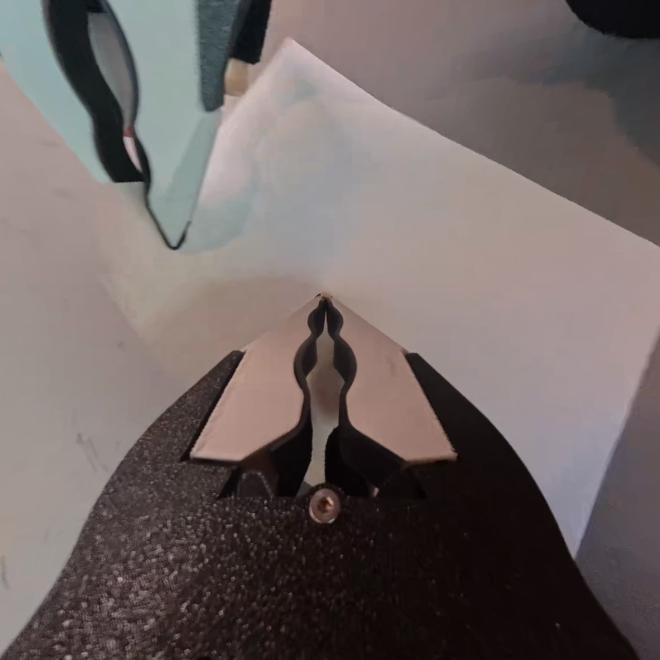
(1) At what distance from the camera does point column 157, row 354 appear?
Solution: 14.7 cm.
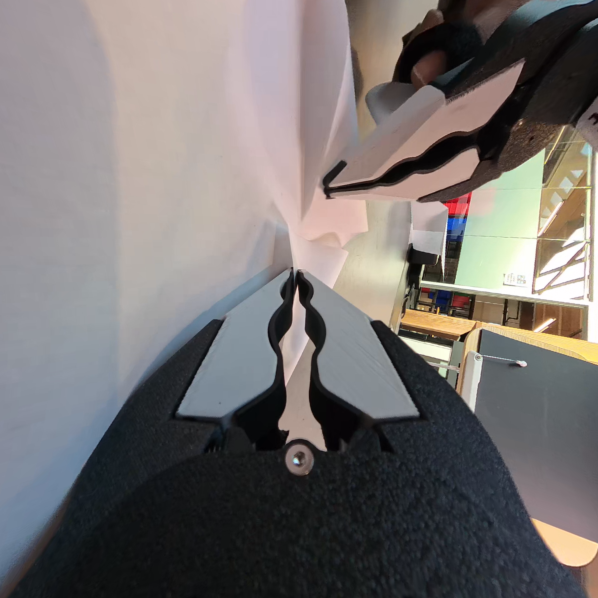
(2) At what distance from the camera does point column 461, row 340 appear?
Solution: 171.3 cm.
